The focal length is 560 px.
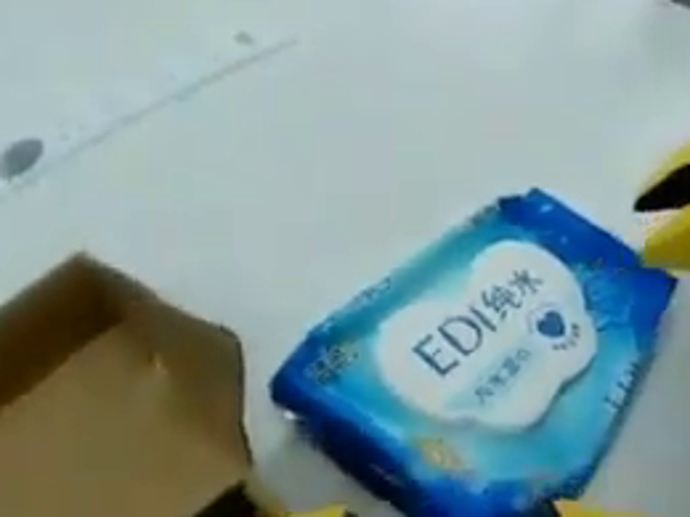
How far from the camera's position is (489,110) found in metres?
0.393

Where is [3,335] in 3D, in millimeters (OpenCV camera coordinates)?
(-165, 35, 230)

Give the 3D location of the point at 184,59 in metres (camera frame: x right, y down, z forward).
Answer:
(-0.141, -0.165, 0.442)

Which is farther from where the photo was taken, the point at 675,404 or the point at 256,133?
the point at 256,133

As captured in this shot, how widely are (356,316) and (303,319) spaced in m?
0.056

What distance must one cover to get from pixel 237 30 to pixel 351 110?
165mm

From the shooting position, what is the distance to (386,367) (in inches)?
8.64

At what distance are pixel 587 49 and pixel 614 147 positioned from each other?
0.499 feet

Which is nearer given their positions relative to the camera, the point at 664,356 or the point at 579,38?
the point at 664,356

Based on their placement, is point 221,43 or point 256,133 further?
point 221,43

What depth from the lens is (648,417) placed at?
0.238 m

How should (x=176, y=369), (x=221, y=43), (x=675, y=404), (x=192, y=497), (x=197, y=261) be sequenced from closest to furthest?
(x=192, y=497) → (x=176, y=369) → (x=675, y=404) → (x=197, y=261) → (x=221, y=43)

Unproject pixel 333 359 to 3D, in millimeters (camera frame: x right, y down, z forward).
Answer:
(-5, 40, 221)

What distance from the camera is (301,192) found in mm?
339

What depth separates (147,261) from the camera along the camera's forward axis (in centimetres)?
30.7

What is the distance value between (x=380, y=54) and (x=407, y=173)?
0.149 metres

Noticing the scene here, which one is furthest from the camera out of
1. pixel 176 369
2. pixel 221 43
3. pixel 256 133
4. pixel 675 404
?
pixel 221 43

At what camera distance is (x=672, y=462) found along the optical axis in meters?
0.222

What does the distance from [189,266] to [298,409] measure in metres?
0.124

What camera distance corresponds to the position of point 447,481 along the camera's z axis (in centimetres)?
18.4

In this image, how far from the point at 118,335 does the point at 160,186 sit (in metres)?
0.126

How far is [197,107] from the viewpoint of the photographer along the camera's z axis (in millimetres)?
398

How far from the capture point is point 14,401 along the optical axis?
235 millimetres
